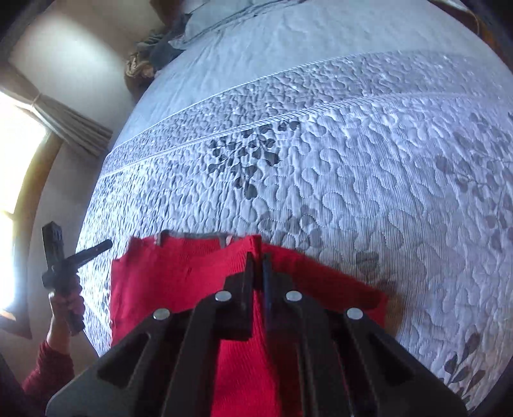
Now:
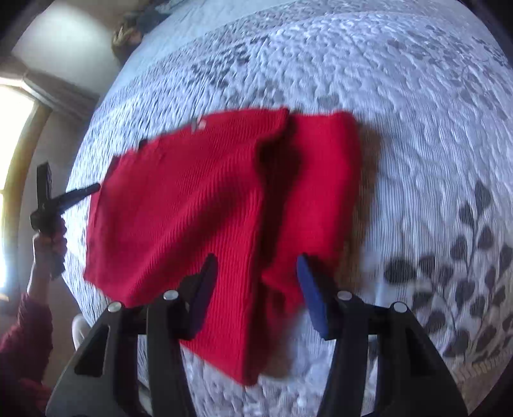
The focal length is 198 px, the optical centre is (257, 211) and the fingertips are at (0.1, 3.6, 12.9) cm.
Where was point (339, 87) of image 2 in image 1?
[380, 242]
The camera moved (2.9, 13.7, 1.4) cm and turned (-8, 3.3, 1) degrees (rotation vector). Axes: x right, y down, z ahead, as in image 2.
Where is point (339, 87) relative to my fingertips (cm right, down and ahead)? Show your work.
Match in image 1: (380, 242)
Lens distortion: too large to triangulate
Depth by eye ≈ 16.9 cm
Right of the camera ≈ 8.8 cm
Down from the camera ≈ -13.3 cm
Offset = (right, down, depth) − fingertips = (8.8, -13.3, 16.9) − (0.1, 3.6, 12.9) = (8.7, -16.9, 4.0) cm
Between the fingers? no
